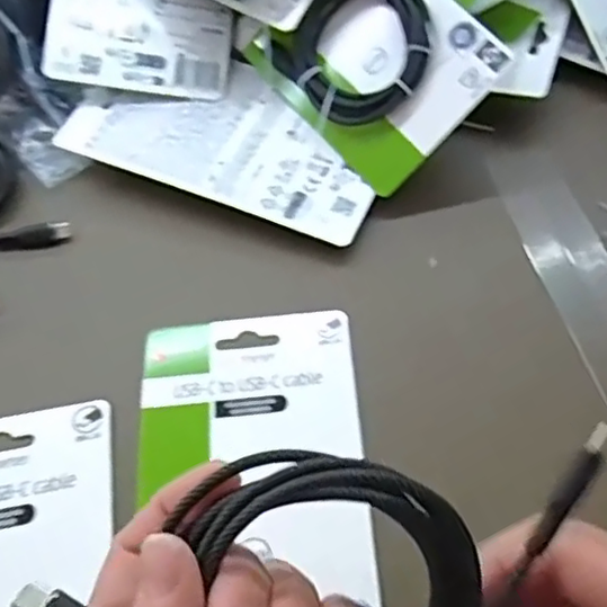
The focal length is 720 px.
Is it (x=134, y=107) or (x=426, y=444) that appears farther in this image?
(x=134, y=107)

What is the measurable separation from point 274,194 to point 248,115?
58 millimetres

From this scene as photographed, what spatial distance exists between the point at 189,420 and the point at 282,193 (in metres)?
0.133

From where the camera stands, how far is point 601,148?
408 millimetres

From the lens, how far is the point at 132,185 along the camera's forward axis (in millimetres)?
407

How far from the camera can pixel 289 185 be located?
395mm

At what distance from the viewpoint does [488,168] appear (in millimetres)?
409

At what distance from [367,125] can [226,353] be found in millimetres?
149

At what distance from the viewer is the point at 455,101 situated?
37.7 cm

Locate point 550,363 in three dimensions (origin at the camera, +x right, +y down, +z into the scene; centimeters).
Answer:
(11.9, 2.9, 34.0)

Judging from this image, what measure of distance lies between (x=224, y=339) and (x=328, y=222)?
83 mm

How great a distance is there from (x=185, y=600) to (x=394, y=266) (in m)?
0.232

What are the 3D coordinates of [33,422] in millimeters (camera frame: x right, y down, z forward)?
(-124, 55, 340)

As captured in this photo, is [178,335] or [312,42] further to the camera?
[312,42]

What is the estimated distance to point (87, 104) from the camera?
43.6 centimetres

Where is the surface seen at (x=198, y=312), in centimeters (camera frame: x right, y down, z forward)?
(-5.5, 0.5, 38.7)

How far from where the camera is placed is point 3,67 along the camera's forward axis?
43.9 centimetres

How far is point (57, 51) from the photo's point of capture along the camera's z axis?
420 mm

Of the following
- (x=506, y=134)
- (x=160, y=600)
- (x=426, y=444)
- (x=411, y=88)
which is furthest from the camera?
(x=506, y=134)

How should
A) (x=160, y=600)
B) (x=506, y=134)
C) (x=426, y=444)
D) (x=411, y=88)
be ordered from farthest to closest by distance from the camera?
1. (x=506, y=134)
2. (x=411, y=88)
3. (x=426, y=444)
4. (x=160, y=600)

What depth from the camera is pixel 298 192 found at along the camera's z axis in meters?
0.392

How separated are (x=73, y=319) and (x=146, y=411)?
0.268 ft

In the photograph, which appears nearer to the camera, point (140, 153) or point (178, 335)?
point (178, 335)
